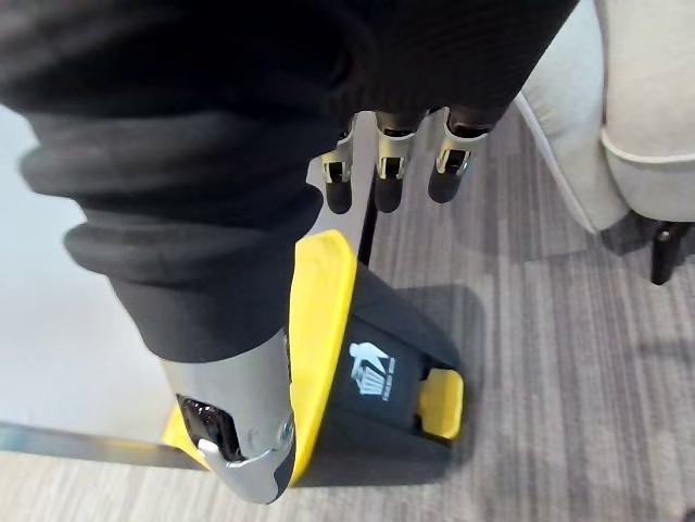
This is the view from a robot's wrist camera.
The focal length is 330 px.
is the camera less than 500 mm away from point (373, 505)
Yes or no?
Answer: no
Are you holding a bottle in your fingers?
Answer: No, there's no bottle in my fingers.
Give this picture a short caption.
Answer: Robot hand above a pedal bin
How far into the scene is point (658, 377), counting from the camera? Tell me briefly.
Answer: Estimated at 482 mm.
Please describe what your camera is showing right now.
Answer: My black and silver robotic hand is held above a black pedal bin with a yellow lid, on a grey streaky floor beside a pale upholstered seat.
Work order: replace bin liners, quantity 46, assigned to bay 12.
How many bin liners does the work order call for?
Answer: The work order calls for 46 bin liners.
